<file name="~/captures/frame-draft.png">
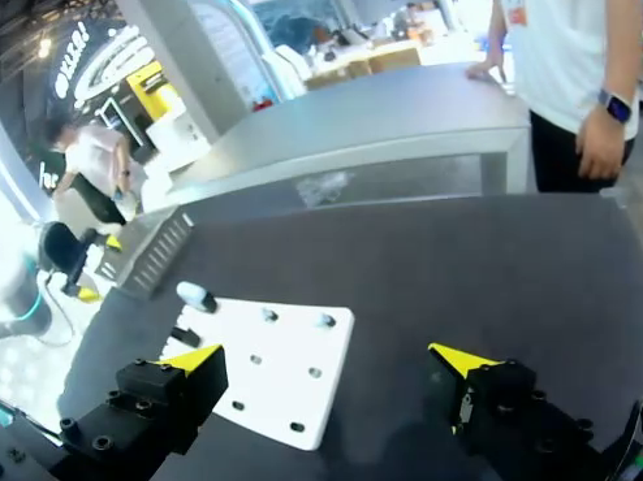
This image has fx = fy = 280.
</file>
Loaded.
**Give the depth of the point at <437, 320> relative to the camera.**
250 millimetres

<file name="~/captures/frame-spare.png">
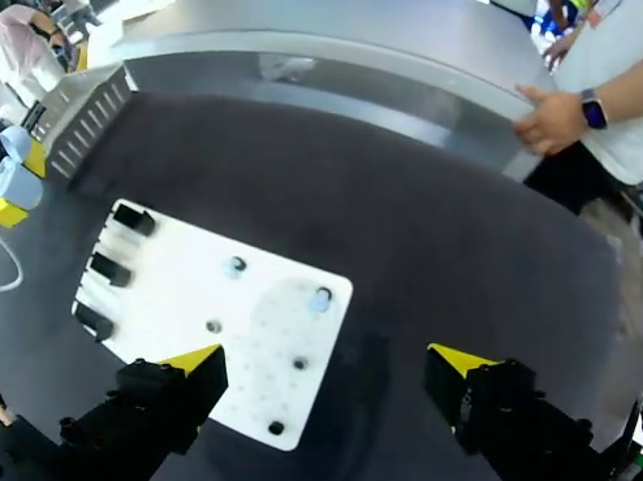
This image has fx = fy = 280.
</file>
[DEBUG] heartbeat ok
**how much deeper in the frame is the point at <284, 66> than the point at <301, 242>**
251 millimetres

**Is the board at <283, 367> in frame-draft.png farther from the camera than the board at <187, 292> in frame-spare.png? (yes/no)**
Yes

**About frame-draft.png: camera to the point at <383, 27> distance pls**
3199 millimetres

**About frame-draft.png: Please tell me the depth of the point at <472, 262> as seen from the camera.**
278 millimetres

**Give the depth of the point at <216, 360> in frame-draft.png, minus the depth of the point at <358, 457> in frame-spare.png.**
-86 millimetres

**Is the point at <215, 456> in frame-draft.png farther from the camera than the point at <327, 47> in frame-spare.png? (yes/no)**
No

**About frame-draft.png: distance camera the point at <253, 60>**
2761 millimetres

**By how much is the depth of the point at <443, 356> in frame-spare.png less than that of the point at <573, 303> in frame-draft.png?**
95 millimetres

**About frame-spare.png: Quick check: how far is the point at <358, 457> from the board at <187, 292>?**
213 millimetres

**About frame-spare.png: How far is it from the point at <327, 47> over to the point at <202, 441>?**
591 millimetres

